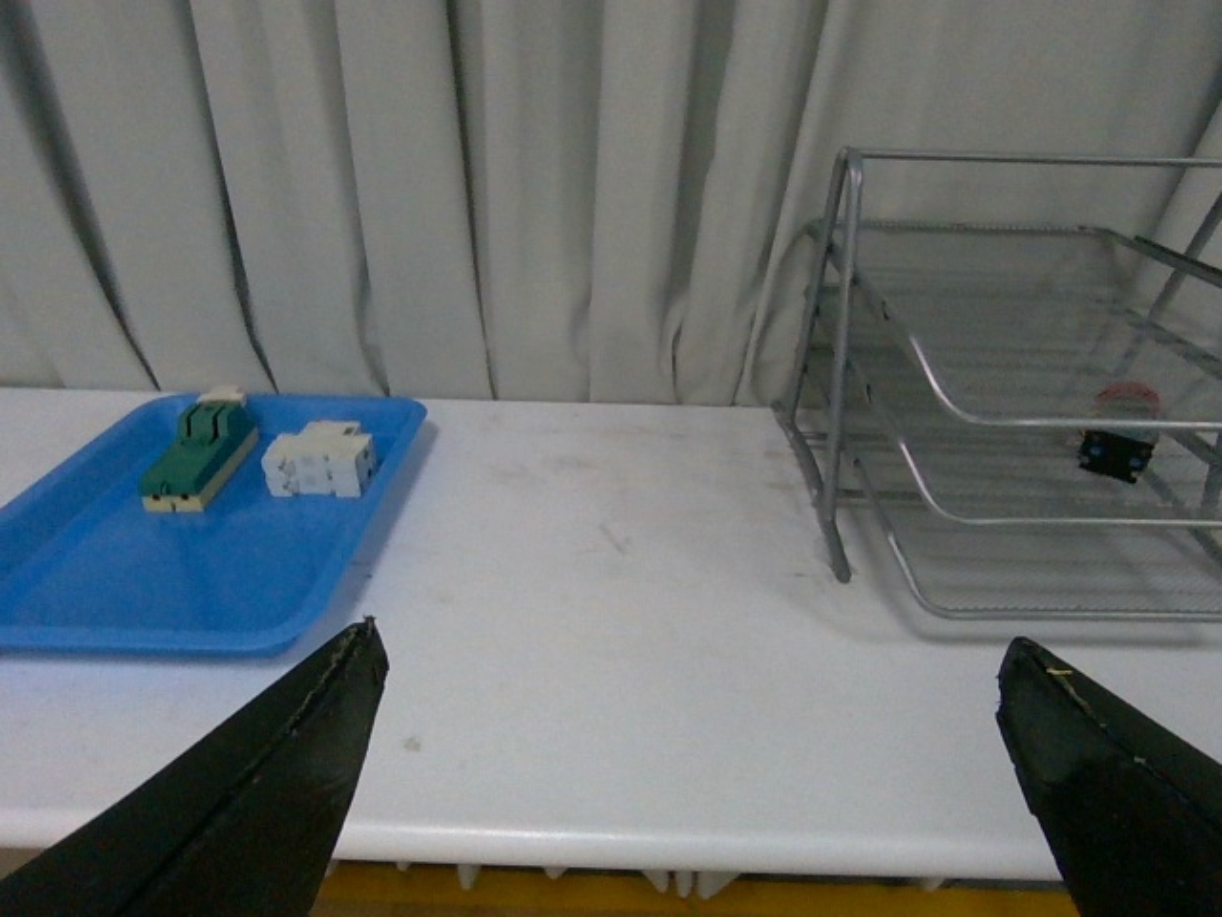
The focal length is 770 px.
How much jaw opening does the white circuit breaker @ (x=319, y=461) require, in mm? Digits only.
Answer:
88
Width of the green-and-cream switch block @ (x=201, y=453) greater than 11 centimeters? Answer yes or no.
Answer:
no
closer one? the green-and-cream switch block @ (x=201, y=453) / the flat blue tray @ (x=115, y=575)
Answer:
flat blue tray
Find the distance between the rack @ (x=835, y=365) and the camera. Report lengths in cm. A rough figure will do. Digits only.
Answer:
54
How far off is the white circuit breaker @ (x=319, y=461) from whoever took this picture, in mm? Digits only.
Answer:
608
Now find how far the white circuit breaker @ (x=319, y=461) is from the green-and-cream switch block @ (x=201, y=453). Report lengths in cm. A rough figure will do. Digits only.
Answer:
10
